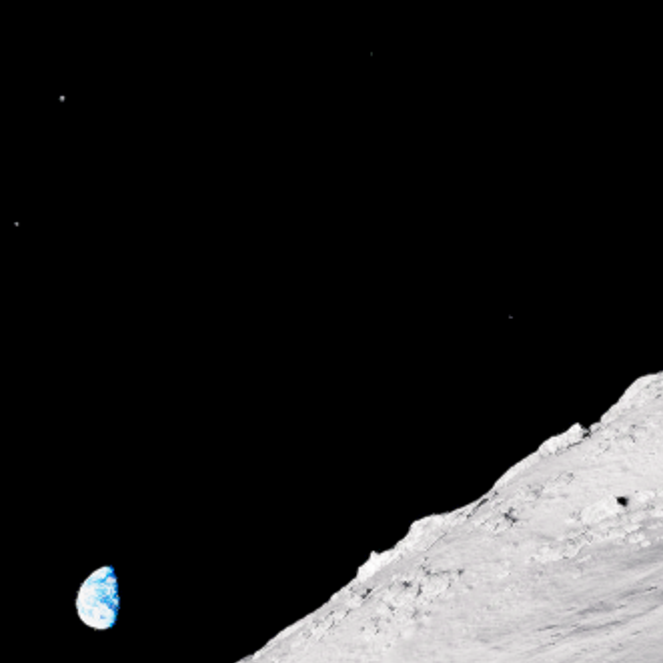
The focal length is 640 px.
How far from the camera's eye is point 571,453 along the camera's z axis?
51.8 m

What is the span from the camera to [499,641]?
2836 centimetres

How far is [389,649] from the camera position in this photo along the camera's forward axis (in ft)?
116

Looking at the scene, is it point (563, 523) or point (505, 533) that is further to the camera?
point (505, 533)

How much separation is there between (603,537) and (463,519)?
18.8 meters

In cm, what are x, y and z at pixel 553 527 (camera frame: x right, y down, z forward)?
(1449, 1286, 3873)

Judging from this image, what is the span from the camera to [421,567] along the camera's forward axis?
44273 mm

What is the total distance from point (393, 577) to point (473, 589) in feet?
42.3

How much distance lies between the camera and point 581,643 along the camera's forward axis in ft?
72.6

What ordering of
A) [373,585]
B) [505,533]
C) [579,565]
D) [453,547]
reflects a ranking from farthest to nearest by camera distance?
[373,585]
[453,547]
[505,533]
[579,565]

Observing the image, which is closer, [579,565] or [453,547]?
[579,565]

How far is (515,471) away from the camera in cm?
6192

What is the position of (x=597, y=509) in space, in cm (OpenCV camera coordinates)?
(1644, 1107, 3653)

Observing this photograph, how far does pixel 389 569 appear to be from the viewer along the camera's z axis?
53.0 m

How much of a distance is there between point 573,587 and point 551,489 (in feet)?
54.1

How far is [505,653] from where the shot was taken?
2652 centimetres

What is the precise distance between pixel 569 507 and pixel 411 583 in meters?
12.4

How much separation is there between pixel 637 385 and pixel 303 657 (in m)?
41.7

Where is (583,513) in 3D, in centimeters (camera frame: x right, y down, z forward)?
(1583, 1150, 3719)

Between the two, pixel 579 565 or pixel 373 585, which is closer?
pixel 579 565

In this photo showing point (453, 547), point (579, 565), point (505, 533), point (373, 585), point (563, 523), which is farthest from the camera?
point (373, 585)

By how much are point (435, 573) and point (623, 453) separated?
17.4 meters

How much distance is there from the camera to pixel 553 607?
2859 cm
